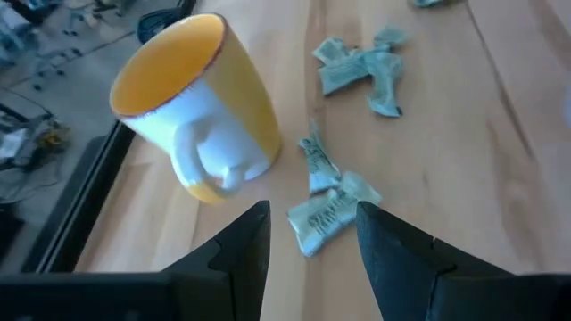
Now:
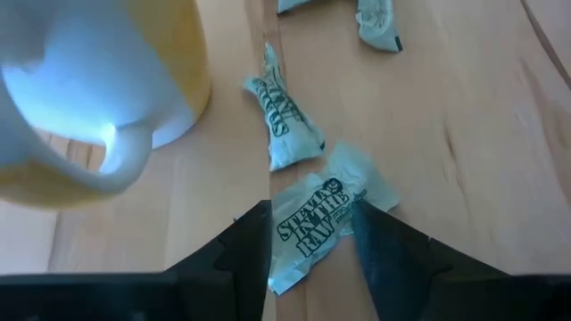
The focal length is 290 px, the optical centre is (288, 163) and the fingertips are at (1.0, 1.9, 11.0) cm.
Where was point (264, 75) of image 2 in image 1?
[309, 136]
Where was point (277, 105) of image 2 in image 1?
[313, 155]
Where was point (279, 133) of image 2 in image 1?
[314, 171]
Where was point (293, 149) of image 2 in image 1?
[322, 180]
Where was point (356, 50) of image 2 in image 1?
[372, 116]
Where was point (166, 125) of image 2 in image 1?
[252, 167]
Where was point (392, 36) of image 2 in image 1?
[393, 106]
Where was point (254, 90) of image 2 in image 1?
[303, 146]
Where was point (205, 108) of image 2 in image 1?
[276, 157]
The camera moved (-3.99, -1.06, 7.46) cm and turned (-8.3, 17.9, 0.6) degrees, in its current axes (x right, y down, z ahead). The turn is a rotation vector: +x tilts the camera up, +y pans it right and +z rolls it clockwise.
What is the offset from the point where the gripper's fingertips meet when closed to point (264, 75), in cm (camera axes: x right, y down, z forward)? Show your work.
Match in image 1: (309, 136)
Lens distortion: small
Corrected for the turn = (309, 136) rotated by (8.3, -17.9, -0.6) degrees = (216, 91)
Disparity in x = 216 − 264 = -48 px
Pixels from centre = 216 − 288 = -72 px
Depth = (focal length × move right − pixels from centre × move ahead) / disparity = (290 × (-3.99) − (-72) × 7.46) / (-48) = (-1157.1 − (-537.12)) / (-48) = -619.98 / (-48) = 12.9 cm
Right of the camera = (x − centre x) × depth / focal length = (264 − 288) × 12.9 / 290 = -1.1 cm
Down from the camera = (y − centre y) × depth / focal length = (75 − 163) × 12.9 / 290 = -3.9 cm
Offset = (right, down, depth) − fingertips = (-1.1, -3.9, 12.9) − (1.0, 1.9, 11.0) = (-2.1, -5.8, 1.9) cm
Would the fingertips close on that exact spot? no
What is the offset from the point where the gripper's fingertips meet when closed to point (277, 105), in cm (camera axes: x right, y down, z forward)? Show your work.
Match in image 1: (313, 155)
Lens distortion: small
Corrected for the turn = (313, 155) rotated by (8.3, -17.9, -0.6) degrees = (220, 112)
Disparity in x = 220 − 277 = -57 px
Pixels from centre = 220 − 288 = -68 px
Depth = (focal length × move right − pixels from centre × move ahead) / disparity = (290 × (-3.99) − (-68) × 7.46) / (-57) = (-1157.1 − (-507.28)) / (-57) = -649.82 / (-57) = 11.4 cm
Right of the camera = (x − centre x) × depth / focal length = (277 − 288) × 11.4 / 290 = -0.4 cm
Down from the camera = (y − centre y) × depth / focal length = (105 − 163) × 11.4 / 290 = -2.3 cm
Offset = (right, down, depth) − fingertips = (-0.4, -2.3, 11.4) − (1.0, 1.9, 11.0) = (-1.4, -4.2, 0.4) cm
Would the fingertips close on that exact spot? no
